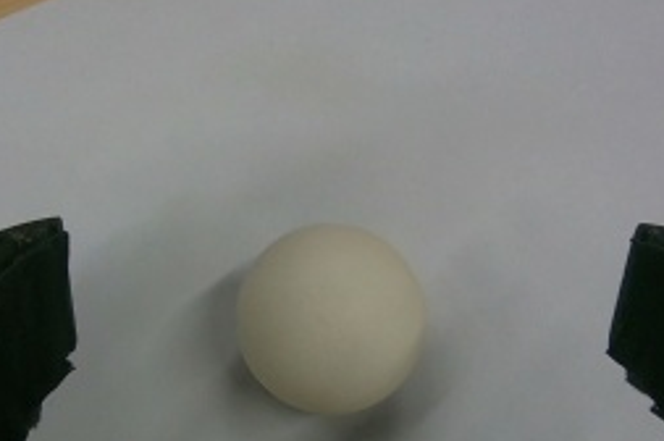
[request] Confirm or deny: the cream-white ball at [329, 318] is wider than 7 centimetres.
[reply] Nope.
